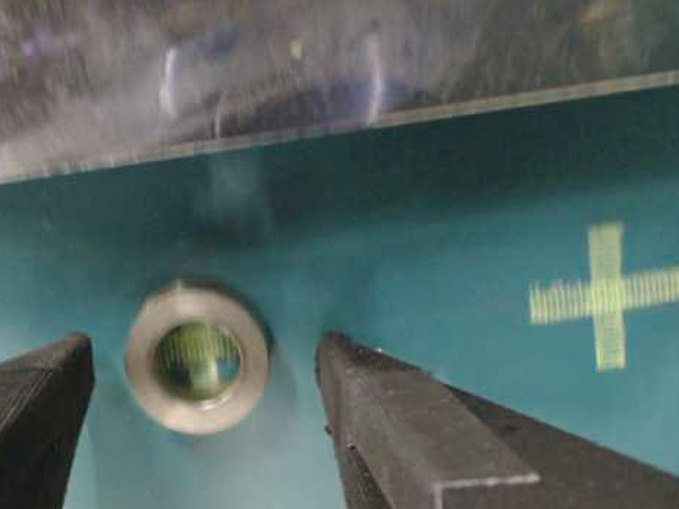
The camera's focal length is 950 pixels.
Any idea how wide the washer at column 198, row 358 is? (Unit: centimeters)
About 2.6 cm.
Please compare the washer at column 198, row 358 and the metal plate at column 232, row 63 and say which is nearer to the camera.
The metal plate.
